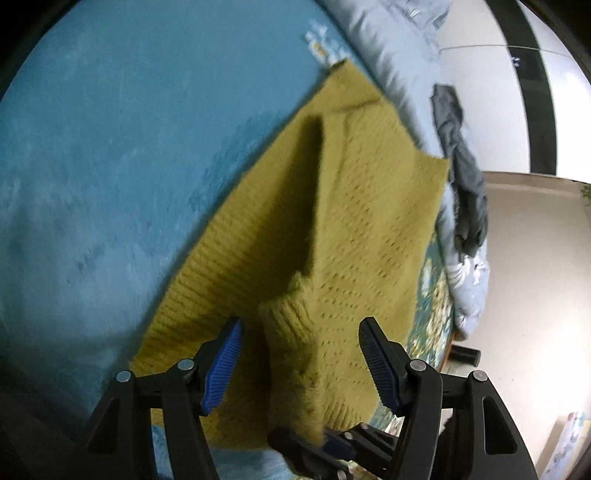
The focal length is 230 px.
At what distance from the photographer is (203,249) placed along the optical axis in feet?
0.40

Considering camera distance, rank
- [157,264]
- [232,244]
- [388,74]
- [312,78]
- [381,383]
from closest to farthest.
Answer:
[381,383], [157,264], [232,244], [312,78], [388,74]

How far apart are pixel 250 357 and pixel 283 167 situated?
0.442 ft

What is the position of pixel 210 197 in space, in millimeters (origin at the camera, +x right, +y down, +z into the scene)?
(-52, -35, 127)

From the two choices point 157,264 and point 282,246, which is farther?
point 282,246

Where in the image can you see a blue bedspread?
(110, 148)

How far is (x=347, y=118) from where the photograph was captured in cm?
16.4

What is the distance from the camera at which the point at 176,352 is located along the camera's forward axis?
0.11 meters

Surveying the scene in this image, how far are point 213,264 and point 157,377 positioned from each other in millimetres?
74

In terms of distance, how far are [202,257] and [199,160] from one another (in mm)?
58

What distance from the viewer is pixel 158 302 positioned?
10.7 cm

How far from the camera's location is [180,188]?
113 mm

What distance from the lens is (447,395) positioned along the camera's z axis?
0.188 feet

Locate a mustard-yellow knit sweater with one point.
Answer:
(332, 222)

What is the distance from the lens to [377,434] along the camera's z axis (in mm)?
103

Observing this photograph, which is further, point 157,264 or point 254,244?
point 254,244

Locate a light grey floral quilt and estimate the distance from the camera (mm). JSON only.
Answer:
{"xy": [406, 74], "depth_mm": 235}

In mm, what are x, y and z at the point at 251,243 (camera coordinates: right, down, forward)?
(-29, -8, 142)

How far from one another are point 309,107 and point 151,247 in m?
0.16

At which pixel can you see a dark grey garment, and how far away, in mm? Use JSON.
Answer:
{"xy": [462, 163], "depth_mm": 366}

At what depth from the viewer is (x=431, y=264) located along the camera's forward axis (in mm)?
398
